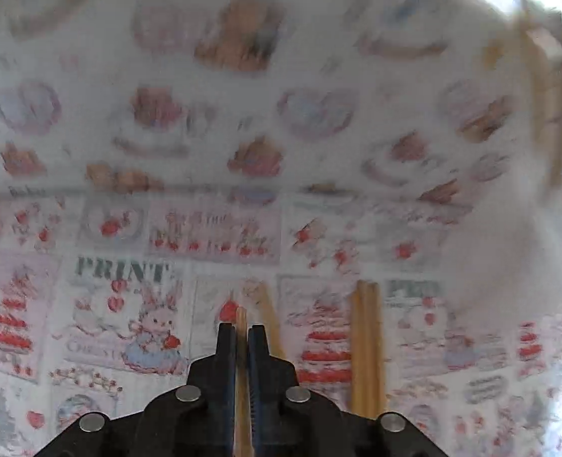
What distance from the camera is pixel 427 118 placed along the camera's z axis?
5.23 inches

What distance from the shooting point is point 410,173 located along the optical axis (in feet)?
0.568

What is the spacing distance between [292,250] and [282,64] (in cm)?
9.6

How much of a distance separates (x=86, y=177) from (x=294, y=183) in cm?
11.8

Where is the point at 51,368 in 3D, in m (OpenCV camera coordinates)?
(-0.113, 0.069, 0.110)

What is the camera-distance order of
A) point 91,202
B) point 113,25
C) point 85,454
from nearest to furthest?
point 85,454 → point 113,25 → point 91,202

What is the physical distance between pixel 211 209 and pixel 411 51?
12.9cm

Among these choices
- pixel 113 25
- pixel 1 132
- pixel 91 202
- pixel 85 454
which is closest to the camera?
pixel 85 454

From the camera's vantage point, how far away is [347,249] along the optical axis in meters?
0.173

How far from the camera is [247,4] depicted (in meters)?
0.082

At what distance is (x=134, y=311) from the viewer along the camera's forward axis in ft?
0.442

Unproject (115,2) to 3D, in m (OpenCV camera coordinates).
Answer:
(-0.050, -0.076, 0.070)

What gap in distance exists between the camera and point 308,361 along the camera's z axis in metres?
0.139

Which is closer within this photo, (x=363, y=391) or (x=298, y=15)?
(x=298, y=15)

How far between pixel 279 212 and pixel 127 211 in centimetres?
8.7

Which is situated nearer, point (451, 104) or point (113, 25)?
point (113, 25)

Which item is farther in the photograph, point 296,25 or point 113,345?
point 113,345

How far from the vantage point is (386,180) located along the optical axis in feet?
0.586

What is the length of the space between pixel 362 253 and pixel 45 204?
194 millimetres

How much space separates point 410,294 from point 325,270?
0.055 m

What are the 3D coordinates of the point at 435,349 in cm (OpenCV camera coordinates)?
(9.1, 6.6, 15.2)

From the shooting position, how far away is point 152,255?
0.150 m

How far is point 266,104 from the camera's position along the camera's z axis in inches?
4.90
